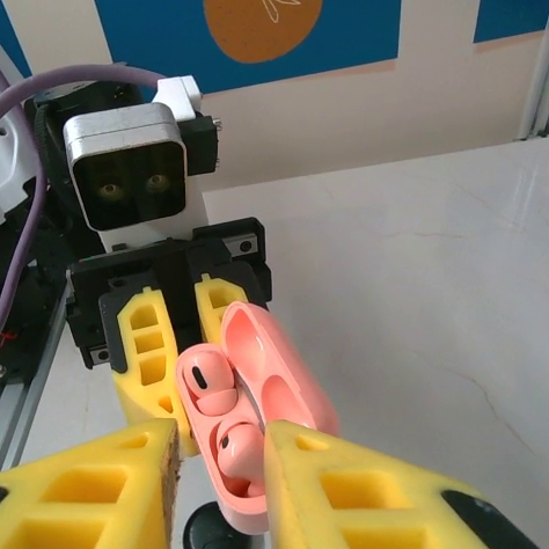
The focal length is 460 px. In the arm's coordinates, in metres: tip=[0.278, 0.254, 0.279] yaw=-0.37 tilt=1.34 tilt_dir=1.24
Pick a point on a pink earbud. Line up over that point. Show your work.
Pink earbud: at (209, 373)
Spot straight below the gripper: (243, 518)
Error right in the picture: about -0.009 m
Error up in the picture: about 0.039 m
Picture right, in the arm's axes = (cos(yaw), sin(yaw)) = (cos(-0.37), sin(-0.37)) = (0.932, -0.362)
Picture up, in the arm's axes = (-sin(yaw), cos(yaw)) = (0.362, 0.932)
Move = error right * picture right + error up * picture up = -0.009 * (0.932, -0.362) + 0.039 * (0.362, 0.932) = (0.006, 0.040) m
Target = tip + move = (0.278, 0.254) + (0.006, 0.040) = (0.284, 0.294) m
Length of the move = sqrt(0.006^2 + 0.040^2) = 0.040 m
Lined up before moving (within 0.02 m)? 0.040 >= 0.02, so no
